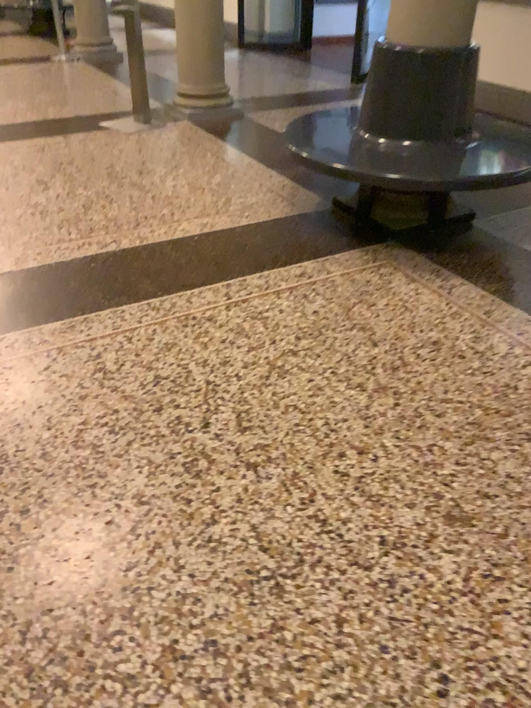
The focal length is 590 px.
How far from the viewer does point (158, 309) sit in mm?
2400

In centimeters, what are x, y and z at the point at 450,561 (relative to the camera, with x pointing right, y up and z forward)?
(46, -53, 145)

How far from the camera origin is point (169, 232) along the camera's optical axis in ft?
9.86

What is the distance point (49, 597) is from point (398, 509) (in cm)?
89

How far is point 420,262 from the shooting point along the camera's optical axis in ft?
9.12

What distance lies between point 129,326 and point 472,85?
1.99 metres

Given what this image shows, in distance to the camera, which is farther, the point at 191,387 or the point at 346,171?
the point at 346,171

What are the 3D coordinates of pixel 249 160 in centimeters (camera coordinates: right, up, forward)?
(-11, 127, 403)

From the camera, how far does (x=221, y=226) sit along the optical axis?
10.1 ft

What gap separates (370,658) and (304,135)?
2418mm

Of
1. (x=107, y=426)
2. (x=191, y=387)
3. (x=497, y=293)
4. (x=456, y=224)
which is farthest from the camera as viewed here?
(x=456, y=224)

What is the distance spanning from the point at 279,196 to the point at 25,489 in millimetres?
2352

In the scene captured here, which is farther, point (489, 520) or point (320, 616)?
point (489, 520)

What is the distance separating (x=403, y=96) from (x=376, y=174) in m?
0.47

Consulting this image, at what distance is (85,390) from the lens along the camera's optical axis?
1.97m

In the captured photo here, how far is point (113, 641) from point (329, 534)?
569 mm

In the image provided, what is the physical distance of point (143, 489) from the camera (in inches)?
63.7

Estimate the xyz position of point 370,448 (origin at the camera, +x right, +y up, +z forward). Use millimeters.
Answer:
(318, -304, 1764)

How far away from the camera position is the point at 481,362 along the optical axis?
213 cm

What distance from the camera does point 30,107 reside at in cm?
487

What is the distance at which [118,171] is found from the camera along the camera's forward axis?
12.4ft

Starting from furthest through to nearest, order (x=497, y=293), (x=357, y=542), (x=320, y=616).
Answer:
(x=497, y=293) → (x=357, y=542) → (x=320, y=616)

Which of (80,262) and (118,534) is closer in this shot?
(118,534)
